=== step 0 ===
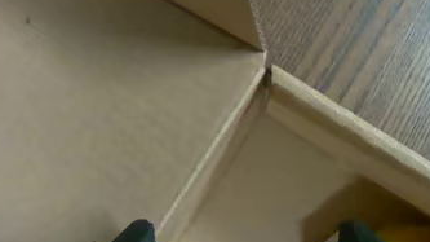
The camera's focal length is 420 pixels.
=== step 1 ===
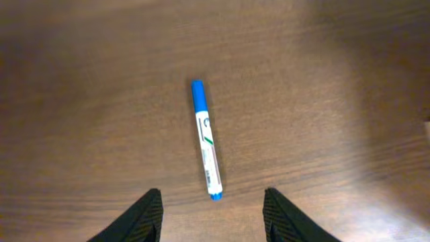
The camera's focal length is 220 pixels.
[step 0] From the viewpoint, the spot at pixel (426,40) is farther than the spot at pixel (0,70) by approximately 0.07m.
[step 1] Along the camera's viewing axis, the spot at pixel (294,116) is 0.26m out.
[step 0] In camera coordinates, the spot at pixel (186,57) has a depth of 0.12m.
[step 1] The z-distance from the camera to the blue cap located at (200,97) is 0.26m.
